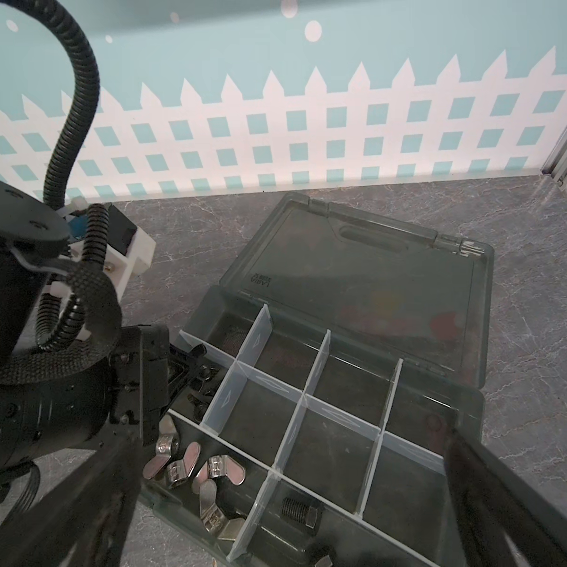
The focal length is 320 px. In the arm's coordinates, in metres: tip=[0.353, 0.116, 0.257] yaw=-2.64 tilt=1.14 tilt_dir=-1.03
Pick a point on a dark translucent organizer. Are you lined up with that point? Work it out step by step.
Dark translucent organizer: at (358, 463)
Where the gripper would land if it went straight down: (319, 515)
Gap right in the picture ~ 0.039 m
Gap up in the picture ~ 0.039 m
Picture right, in the arm's axes = (cos(yaw), sin(yaw)) = (cos(-2.64), sin(-2.64)) = (-0.877, -0.481)
Picture up, in the arm's axes = (-sin(yaw), cos(yaw)) = (0.481, -0.877)
Move = gap right * picture right + gap up * picture up = 0.039 * (-0.877, -0.481) + 0.039 * (0.481, -0.877) = (-0.015, -0.053) m
New position = tip + move = (0.353, 0.116) + (-0.015, -0.053) = (0.338, 0.063) m
Distance to move = sqrt((-0.015)**2 + (-0.053)**2) = 0.055 m
Lined up (within 0.02 m)? 0.055 >= 0.02, so no
